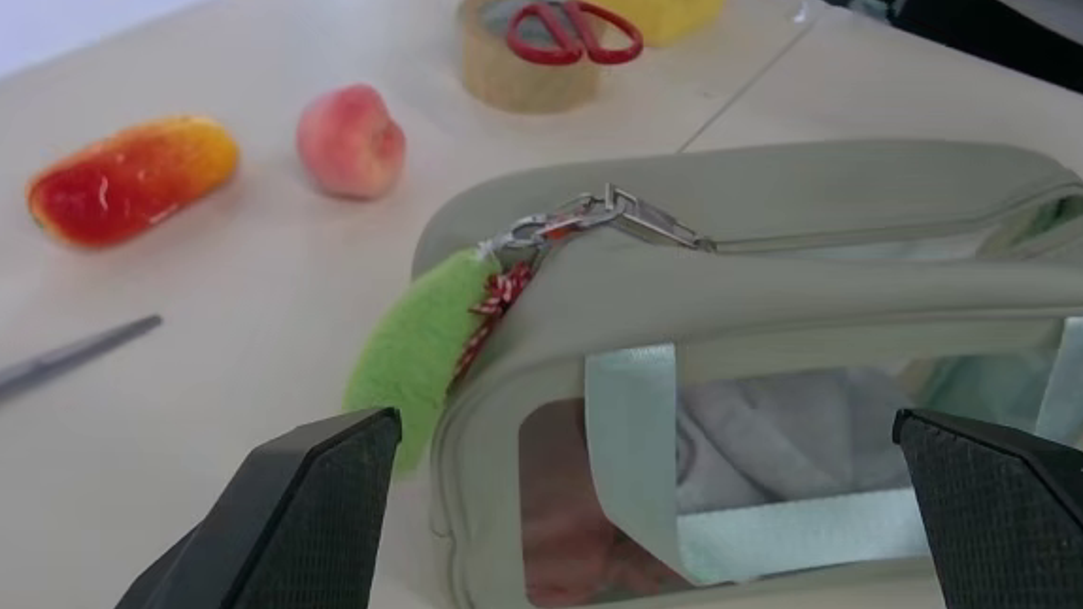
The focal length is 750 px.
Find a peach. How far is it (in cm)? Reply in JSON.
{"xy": [349, 138], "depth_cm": 40.2}
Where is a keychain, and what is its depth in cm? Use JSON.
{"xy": [429, 340], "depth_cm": 18.1}
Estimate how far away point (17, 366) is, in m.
0.34
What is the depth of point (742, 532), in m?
0.26
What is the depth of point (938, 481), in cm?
9.3
